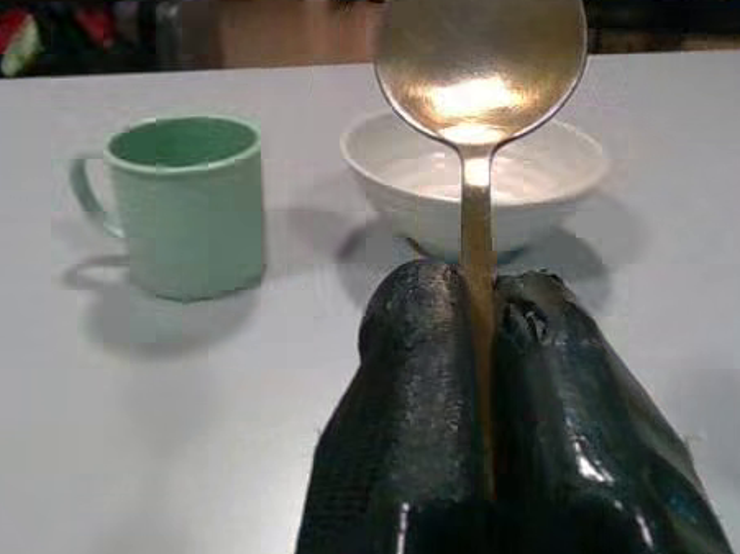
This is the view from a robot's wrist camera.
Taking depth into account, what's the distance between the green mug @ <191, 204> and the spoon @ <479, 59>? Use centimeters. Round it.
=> about 24 centimeters
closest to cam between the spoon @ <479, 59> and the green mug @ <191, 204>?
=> the spoon
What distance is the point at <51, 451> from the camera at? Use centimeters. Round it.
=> about 30 centimeters
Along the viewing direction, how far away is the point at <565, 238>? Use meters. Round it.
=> about 0.43 meters
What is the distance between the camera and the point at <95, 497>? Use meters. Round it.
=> about 0.28 meters
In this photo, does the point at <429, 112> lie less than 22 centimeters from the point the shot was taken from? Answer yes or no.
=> yes
